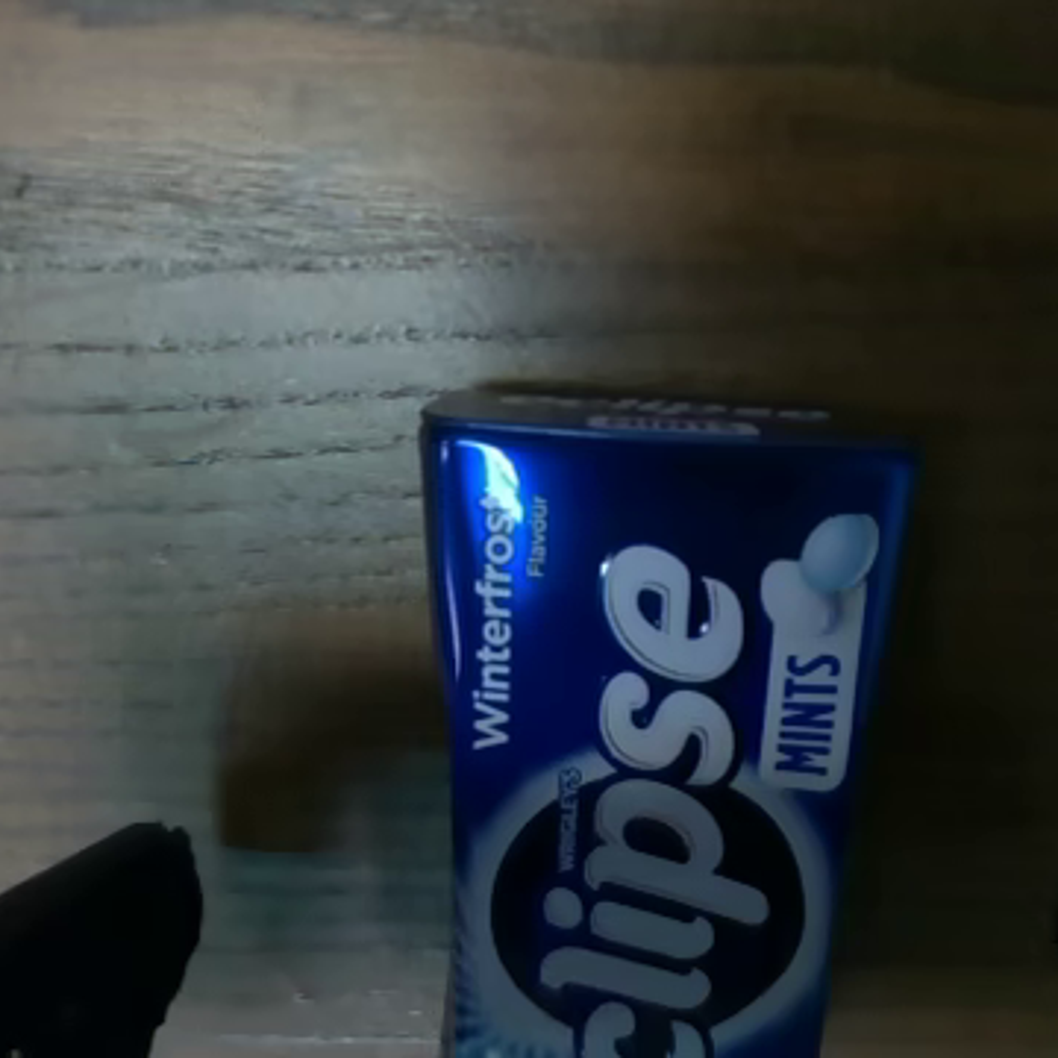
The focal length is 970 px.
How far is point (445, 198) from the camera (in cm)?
8.8
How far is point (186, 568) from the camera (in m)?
0.095
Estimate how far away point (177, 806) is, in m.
0.102
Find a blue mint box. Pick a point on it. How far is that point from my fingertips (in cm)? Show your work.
Where the fingertips would meet: at (640, 834), depth: about 9.9 cm
Blue mint box: at (665, 533), depth: about 7.2 cm
Ahead = object depth - fingertip depth = 7.2 - 9.9 = -2.7 cm
Right of the fingertips: about 0.2 cm
Down from the fingertips: about -3.1 cm
Distance = sqrt(ahead^2 + right^2 + down^2) = sqrt((-2.7)^2 + 0.2^2 + (-3.1)^2) = 4.1 cm
